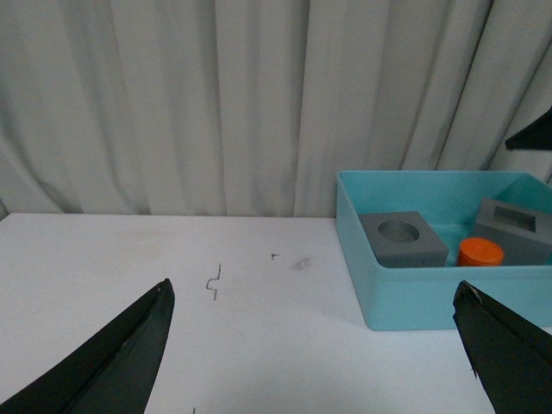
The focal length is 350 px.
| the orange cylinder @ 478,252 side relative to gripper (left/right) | Right. |
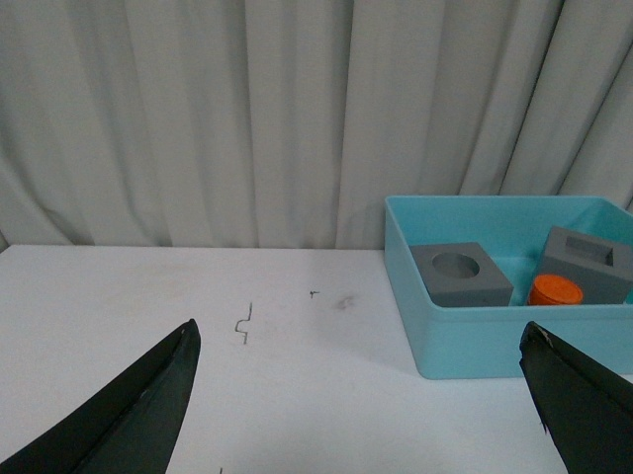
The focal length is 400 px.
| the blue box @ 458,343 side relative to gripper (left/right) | Right. |
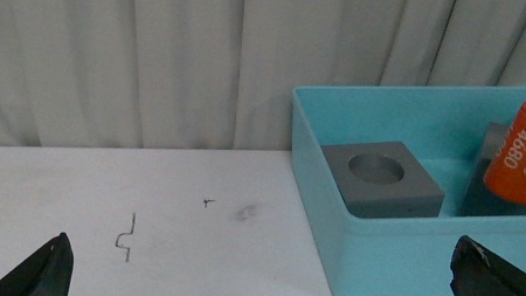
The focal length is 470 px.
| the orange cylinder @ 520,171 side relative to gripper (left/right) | Right. |
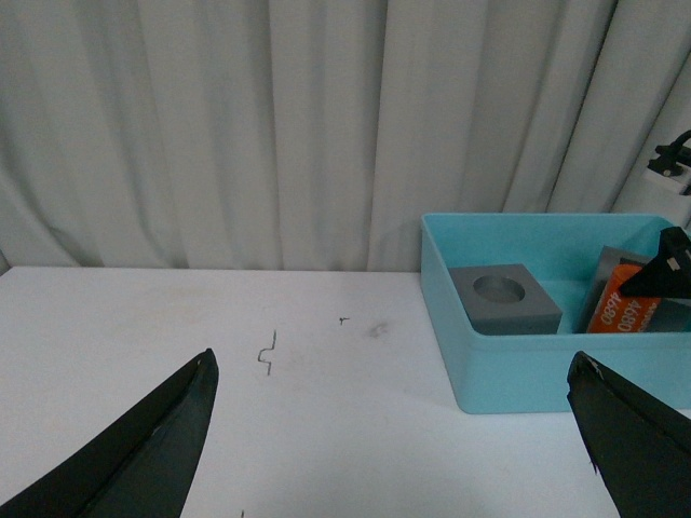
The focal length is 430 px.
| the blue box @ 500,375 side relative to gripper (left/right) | Right. |
